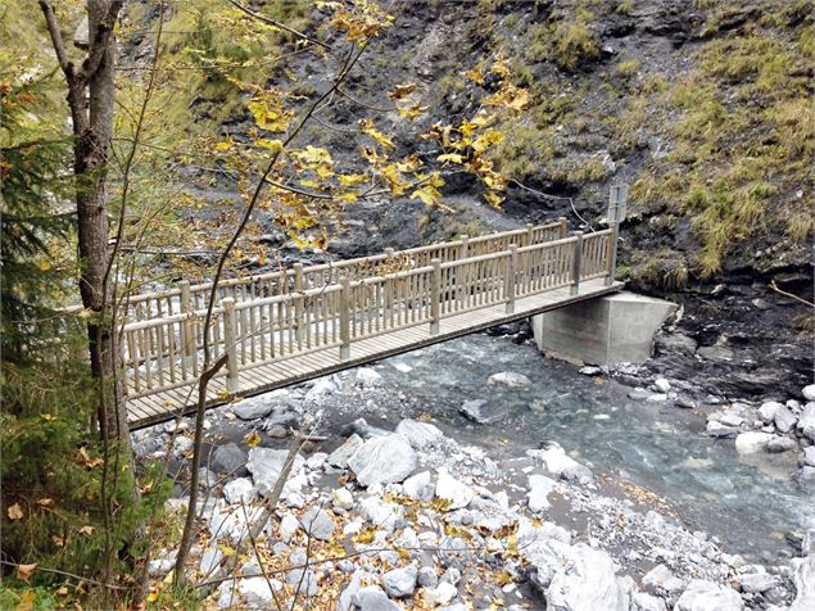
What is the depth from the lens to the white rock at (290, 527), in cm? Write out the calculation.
Opposite edges: (298, 520), (281, 538)
True span parallel to the image plane ≈ 25.5 cm
Span in the image = √((298 - 281)² + (538 - 520)²) = 25 px
Focal length ≈ 650 px
Depth = focal length · true span / span in the image = 650 · 25.5 / 25 = 663.0 cm
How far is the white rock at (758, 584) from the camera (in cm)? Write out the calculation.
Opposite edges: (739, 584), (777, 582)
True span parallel to the image plane ≈ 36.2 cm
Span in the image = √((777 - 739)² + (584 - 582)²) = 38 px
Depth = focal length · true span / span in the image = 650 · 36.2 / 38 = 619.2 cm
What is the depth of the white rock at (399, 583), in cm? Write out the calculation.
Opposite edges: (381, 581), (416, 581)
True span parallel to the image plane ≈ 31.4 cm
Span in the image = 416 - 381 = 35 px
Depth = focal length · true span / span in the image = 650 · 31.4 / 35 = 583.1 cm
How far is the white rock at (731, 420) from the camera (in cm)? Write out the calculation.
Opposite edges: (721, 414), (742, 424)
True span parallel to the image plane ≈ 34.5 cm
Span in the image = √((742 - 721)² + (424 - 414)²) = 23 px
Depth = focal length · true span / span in the image = 650 · 34.5 / 23 = 975.0 cm
